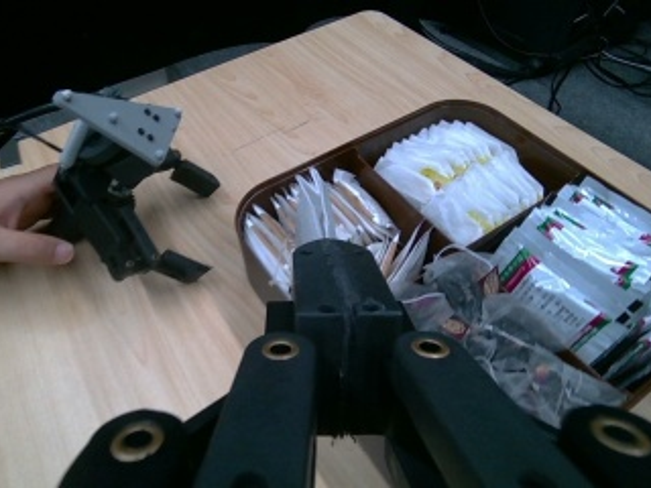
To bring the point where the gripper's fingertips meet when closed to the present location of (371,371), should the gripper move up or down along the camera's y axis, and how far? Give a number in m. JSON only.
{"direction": "down", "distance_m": 0.017}

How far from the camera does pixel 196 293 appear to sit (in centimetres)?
34.8

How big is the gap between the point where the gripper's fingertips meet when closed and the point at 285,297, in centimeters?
17.4

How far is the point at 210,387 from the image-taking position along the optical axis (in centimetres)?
30.4

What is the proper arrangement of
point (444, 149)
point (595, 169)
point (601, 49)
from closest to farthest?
point (444, 149) → point (595, 169) → point (601, 49)

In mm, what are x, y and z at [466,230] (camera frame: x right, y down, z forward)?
(109, -10, 352)

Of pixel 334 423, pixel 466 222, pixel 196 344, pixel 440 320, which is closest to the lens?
pixel 334 423

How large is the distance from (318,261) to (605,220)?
289 millimetres

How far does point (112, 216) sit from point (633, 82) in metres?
2.092

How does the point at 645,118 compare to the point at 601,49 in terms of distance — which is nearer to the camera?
the point at 645,118

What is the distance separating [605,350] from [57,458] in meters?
0.343

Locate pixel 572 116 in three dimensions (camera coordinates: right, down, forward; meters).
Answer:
(0.889, -0.460, 1.659)

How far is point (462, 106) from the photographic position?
40.5 centimetres

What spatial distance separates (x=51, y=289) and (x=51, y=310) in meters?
0.020

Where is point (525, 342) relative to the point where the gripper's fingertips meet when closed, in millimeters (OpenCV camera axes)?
(117, 52, 157)

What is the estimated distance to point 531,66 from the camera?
170.9 cm

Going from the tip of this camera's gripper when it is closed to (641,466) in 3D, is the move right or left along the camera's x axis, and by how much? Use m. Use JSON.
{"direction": "right", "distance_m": 0.035}

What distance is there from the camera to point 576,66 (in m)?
1.844

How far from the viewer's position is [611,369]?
26.5 cm

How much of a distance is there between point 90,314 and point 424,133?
1.056 ft

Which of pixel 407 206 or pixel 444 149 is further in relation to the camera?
pixel 444 149

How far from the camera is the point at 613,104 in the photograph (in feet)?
5.592

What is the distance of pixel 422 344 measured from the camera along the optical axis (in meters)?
0.076

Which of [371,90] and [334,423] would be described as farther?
[371,90]

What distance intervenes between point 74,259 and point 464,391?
0.383 meters

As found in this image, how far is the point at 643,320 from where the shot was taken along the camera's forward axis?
263mm

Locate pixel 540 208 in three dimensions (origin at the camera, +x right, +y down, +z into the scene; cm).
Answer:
(15.9, -2.7, 34.2)
